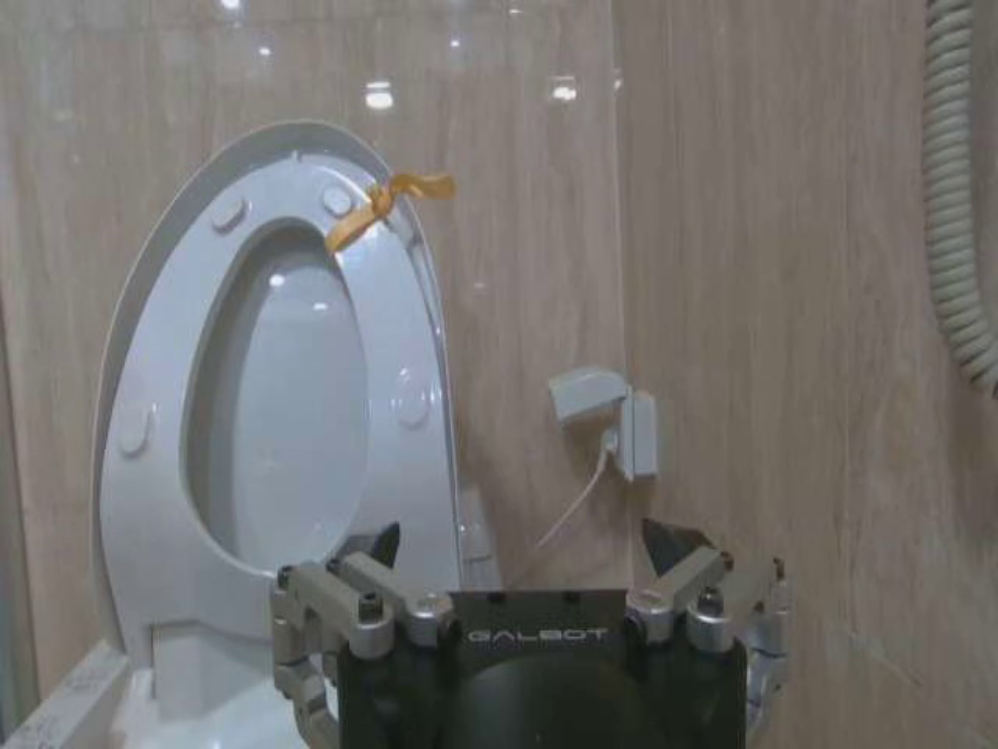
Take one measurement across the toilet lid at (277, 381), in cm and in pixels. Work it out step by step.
True span ≈ 37.9 cm
Edges: (101, 395), (444, 368)
Span in the image = √((444 - 101)² + (395 - 368)²) = 344 px
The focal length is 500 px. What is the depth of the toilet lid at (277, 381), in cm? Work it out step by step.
Distance from the camera = focal length · true span / span in the image = 500 · 37.9 / 344 = 55.1 cm
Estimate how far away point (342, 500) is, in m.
0.568
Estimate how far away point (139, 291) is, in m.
0.567
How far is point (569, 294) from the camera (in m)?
0.843
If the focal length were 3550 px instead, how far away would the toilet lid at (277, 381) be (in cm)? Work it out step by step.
Distance from the camera = focal length · true span / span in the image = 3550 · 37.9 / 344 = 391.1 cm
